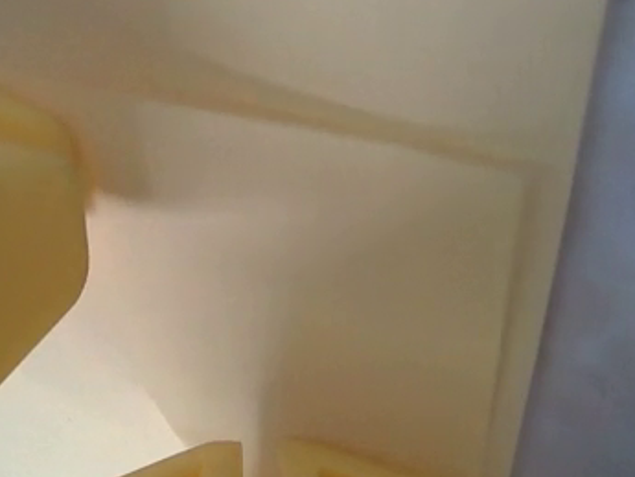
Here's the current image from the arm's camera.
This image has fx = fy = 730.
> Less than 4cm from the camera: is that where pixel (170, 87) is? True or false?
False.
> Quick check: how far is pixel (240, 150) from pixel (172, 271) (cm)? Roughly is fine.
2cm.
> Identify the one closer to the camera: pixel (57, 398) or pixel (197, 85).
Pixel (197, 85).
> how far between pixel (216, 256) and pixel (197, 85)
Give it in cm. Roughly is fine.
2cm.
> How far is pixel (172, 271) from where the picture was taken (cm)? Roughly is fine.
9cm.
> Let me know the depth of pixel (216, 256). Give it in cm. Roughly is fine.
9cm.
